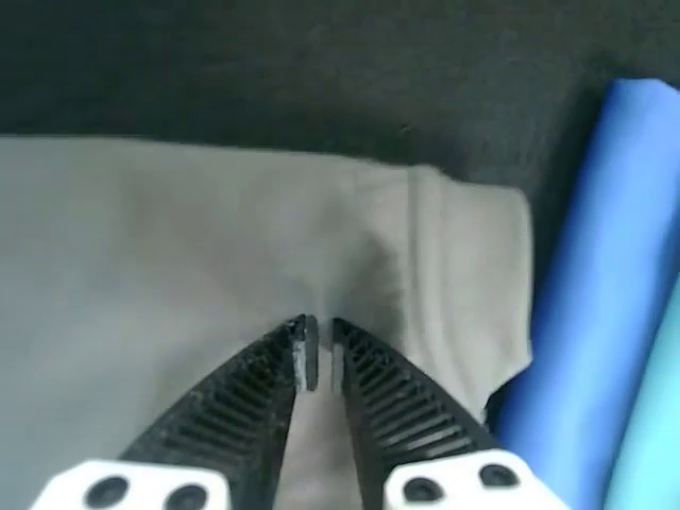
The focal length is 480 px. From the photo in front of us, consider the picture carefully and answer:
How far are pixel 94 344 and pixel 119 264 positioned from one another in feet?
0.08

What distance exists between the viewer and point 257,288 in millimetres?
136

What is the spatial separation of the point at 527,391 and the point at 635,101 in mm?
84

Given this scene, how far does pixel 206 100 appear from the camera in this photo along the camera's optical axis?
13.5 centimetres

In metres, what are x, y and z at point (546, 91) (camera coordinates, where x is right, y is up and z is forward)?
(0.060, 0.044, 0.137)

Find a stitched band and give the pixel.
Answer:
(462, 266)

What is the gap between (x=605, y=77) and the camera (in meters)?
0.14

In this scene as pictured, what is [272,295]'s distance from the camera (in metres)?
0.14

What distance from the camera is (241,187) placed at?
13.3 centimetres

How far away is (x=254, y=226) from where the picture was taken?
0.13 m

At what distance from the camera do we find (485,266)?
136 millimetres

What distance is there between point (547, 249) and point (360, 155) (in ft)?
0.20

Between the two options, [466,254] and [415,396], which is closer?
[415,396]

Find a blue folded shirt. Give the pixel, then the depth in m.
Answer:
(606,266), 0.131 m

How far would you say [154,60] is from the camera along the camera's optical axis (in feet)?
0.44

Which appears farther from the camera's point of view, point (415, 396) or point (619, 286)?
point (619, 286)

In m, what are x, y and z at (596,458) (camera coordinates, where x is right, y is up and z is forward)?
(0.074, -0.060, 0.137)

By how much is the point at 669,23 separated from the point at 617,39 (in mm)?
16

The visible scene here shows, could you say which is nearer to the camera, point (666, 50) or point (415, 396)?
point (415, 396)
